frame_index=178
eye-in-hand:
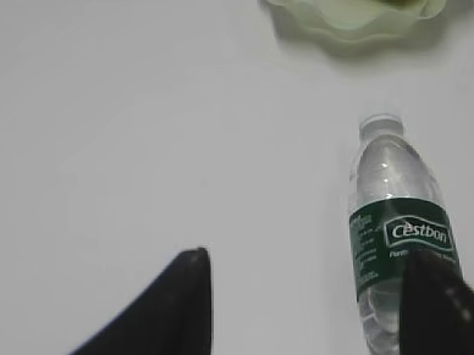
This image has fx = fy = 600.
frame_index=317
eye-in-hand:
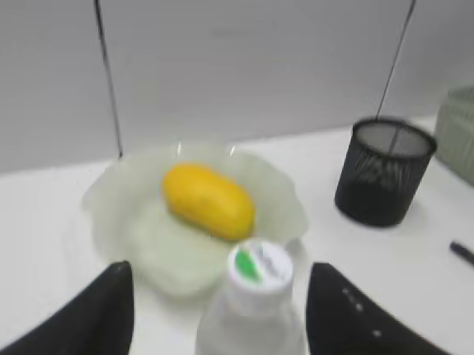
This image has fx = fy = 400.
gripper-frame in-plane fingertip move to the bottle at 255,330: 0.7 in right / 2.2 in down.
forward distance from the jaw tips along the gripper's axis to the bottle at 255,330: 1.8 in.
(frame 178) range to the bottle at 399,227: 13.6 in.
